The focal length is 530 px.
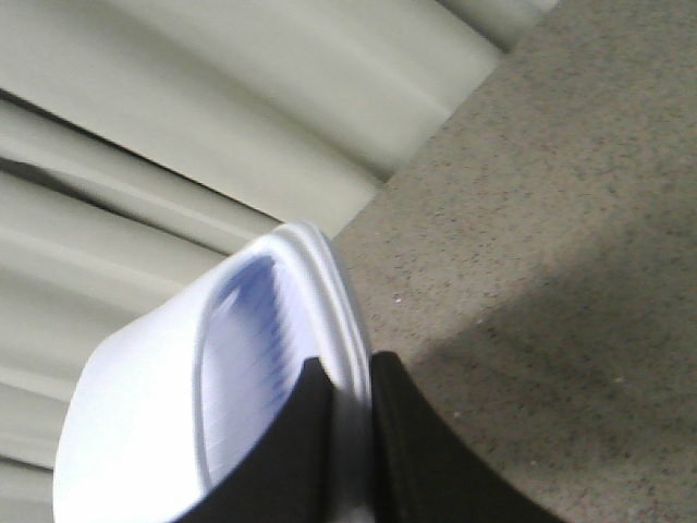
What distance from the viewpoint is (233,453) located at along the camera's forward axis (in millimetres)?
154

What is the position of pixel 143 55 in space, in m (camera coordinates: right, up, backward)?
(-0.172, 0.160, -0.441)

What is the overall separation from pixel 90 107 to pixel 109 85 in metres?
0.03

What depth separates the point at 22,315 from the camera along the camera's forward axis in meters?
0.62

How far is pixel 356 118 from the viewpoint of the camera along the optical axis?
1.672 ft

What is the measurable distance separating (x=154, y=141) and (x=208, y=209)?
3.49 inches

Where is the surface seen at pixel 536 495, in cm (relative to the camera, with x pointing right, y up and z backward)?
(9.7, -12.9, -28.3)

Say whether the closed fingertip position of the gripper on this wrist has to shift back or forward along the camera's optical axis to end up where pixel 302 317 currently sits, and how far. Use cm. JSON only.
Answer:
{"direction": "forward", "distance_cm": 3.6}

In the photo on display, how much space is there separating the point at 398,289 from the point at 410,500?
38.8 cm

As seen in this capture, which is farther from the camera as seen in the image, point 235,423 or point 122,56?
point 122,56

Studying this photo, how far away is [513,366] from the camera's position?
12.86 inches

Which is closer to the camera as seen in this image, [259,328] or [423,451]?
[423,451]

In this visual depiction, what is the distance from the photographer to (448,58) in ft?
1.51

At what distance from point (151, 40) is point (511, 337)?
1.206ft

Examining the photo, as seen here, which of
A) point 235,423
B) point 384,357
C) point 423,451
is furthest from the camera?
point 235,423

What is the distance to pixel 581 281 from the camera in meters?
0.31

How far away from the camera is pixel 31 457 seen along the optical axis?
85.7cm

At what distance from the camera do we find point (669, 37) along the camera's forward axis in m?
0.33

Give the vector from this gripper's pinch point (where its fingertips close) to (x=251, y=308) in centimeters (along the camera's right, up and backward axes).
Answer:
(-3.2, 1.4, -4.8)

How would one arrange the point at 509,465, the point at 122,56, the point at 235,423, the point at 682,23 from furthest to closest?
the point at 122,56, the point at 682,23, the point at 509,465, the point at 235,423

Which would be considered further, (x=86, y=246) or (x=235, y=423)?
(x=86, y=246)

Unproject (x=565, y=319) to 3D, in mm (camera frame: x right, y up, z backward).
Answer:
(124, -40, -311)

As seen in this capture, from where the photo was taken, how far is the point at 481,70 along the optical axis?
1.541 ft

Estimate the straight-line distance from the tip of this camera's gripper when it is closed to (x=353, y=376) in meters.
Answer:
0.02

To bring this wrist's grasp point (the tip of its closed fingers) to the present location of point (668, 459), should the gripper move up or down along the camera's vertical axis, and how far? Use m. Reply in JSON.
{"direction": "down", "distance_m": 0.061}

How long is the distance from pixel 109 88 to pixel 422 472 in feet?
1.50

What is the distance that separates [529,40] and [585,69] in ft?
0.26
